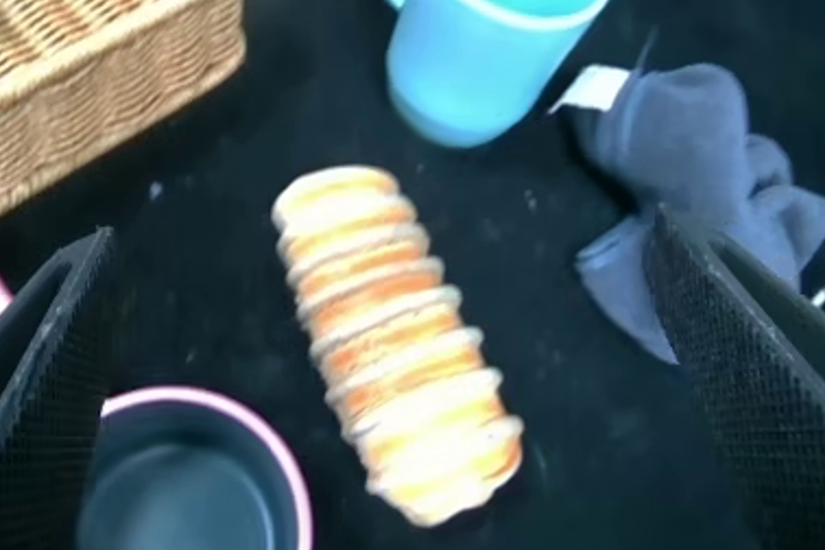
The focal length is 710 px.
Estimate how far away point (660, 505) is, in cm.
28.5
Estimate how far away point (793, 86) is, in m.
0.403
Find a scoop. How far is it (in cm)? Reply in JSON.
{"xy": [180, 542], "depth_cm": 25.2}
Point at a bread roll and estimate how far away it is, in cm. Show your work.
Pixel: (396, 345)
Endpoints: (311, 175), (471, 508)
Size in the image = √((471 − 311)² + (508 − 175)²) = 369 px
Physical size ≈ 14.2 cm
Depth = focal length × physical size ÷ size in the image = 710 × 14.2 ÷ 369 = 27.3 cm
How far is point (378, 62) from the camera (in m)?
0.365
